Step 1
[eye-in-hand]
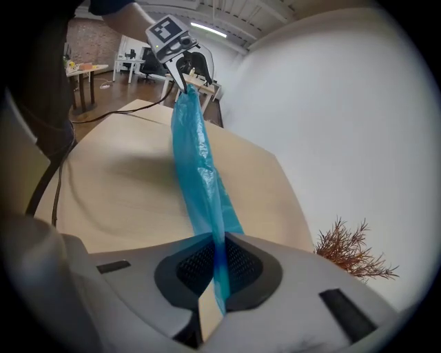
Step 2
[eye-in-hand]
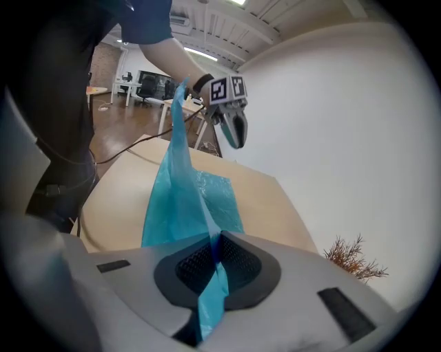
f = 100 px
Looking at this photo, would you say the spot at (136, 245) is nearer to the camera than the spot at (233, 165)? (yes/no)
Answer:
yes
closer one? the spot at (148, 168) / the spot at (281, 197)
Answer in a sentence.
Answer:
Measured from the camera, the closer of the spot at (148, 168) and the spot at (281, 197) is the spot at (148, 168).
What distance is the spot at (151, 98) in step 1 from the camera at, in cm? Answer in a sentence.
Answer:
The spot at (151, 98) in step 1 lies at roughly 210.9 centimeters from the camera.
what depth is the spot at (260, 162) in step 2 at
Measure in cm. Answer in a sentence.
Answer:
The camera sees the spot at (260, 162) in step 2 at a depth of 113.8 centimeters.
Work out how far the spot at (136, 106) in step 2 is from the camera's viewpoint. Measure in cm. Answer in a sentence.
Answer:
The spot at (136, 106) in step 2 is at a depth of 292.8 centimeters.
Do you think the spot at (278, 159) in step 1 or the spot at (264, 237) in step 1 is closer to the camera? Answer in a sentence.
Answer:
The spot at (278, 159) in step 1 and the spot at (264, 237) in step 1 differ in depth, and the closer of them is the spot at (264, 237) in step 1.
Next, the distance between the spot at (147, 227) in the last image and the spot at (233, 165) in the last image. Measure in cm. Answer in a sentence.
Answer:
The distance separating the spot at (147, 227) in the last image and the spot at (233, 165) in the last image is roughly 56.3 centimeters.
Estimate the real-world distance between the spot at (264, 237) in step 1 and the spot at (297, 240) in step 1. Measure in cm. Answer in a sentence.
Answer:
The distance of the spot at (264, 237) in step 1 from the spot at (297, 240) in step 1 is about 22.0 centimeters.
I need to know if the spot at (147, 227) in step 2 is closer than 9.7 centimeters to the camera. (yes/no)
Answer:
no
